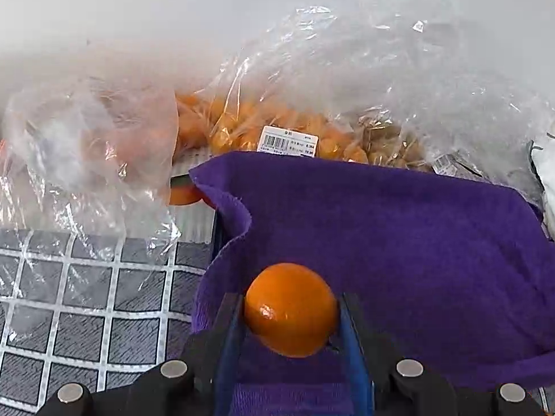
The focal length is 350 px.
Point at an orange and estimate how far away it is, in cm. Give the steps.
Position in the image: (290, 305)
Endpoints: (253, 281), (328, 337)
Size in pixels = √((328 - 253)² + (337 - 281)²) = 94 px
Physical size ≈ 3.1 cm
Distance from the camera = focal length × physical size / size in pixels = 350 × 3.1 / 94 = 11.5 cm
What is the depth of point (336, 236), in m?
0.295
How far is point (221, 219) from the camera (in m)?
0.253
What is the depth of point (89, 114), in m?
0.257
